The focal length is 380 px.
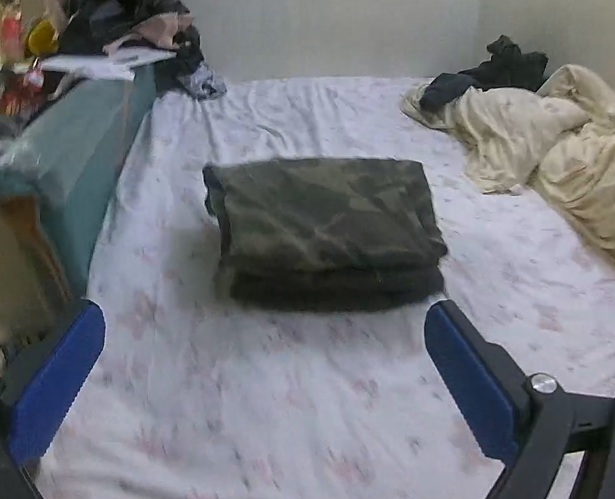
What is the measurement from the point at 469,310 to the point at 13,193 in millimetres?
605

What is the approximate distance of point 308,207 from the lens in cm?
49.3

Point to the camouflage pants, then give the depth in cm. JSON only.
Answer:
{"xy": [326, 236], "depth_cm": 46.7}

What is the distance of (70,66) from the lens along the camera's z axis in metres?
0.647

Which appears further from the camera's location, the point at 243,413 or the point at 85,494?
the point at 243,413

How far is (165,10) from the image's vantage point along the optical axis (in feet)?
2.884

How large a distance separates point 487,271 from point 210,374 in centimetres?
45.6

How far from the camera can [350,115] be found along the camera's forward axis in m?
1.114

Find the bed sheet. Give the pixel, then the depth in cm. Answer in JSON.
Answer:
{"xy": [261, 414], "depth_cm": 38.5}

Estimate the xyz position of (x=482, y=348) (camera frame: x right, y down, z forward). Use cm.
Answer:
(4.7, 2.7, 9.2)

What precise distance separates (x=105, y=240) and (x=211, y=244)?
164 millimetres

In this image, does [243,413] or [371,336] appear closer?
[243,413]

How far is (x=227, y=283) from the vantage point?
20.49 inches

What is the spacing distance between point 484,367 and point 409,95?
51.15 inches

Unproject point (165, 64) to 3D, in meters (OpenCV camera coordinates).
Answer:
(-0.476, -0.622, 1.115)

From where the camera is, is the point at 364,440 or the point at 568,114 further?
the point at 568,114

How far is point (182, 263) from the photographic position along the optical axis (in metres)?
0.531

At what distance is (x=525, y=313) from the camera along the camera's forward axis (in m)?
0.518

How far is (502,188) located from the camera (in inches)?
31.97
